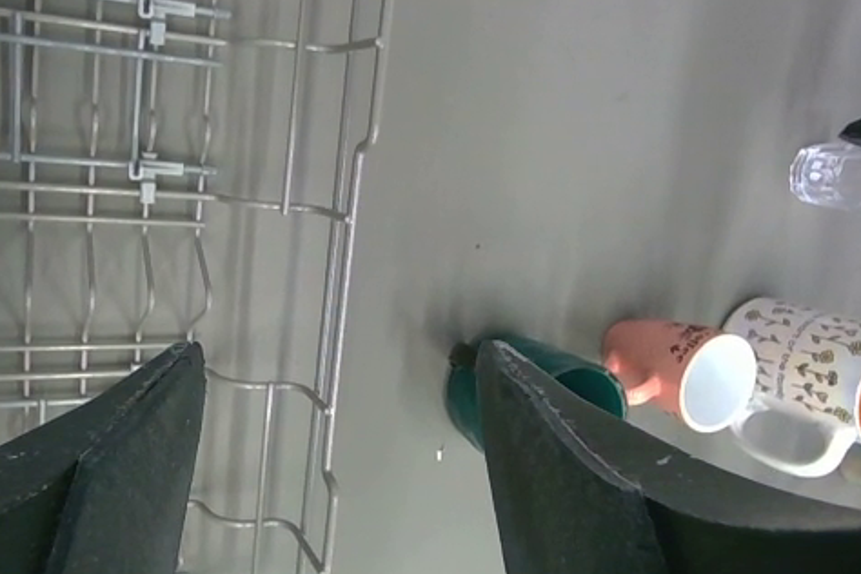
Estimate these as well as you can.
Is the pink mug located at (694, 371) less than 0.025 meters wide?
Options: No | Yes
No

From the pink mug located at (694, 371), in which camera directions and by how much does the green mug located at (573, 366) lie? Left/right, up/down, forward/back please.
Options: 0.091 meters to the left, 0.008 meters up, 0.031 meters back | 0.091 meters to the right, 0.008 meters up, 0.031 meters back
0.091 meters to the left, 0.008 meters up, 0.031 meters back

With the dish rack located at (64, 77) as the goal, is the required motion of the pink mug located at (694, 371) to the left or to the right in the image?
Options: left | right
left

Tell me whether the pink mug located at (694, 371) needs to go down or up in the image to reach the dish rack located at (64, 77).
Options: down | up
up

